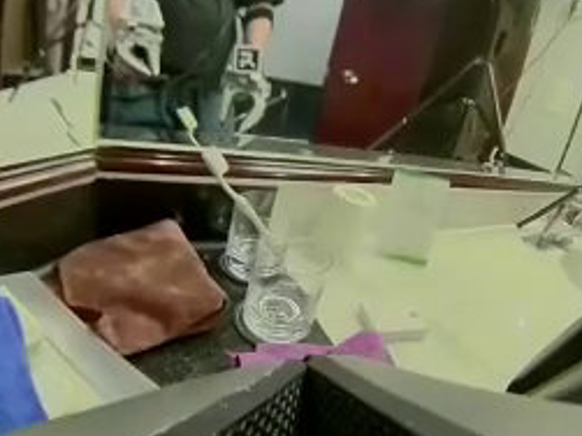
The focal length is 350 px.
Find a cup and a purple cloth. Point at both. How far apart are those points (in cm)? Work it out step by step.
Cup: at (279, 284), depth ≈ 33.1 cm
Purple cloth: at (367, 346), depth ≈ 30.2 cm
Difference in the image plane ≈ 9.8 cm
Depth difference = 33.1 − 30.2 = 2.9 cm
Total distance = √(difference in the image plane² + depth difference²) = √(9.8² + 2.9²) = 10.2 cm
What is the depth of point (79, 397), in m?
0.185
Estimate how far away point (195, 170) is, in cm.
41.7
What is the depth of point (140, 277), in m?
0.324
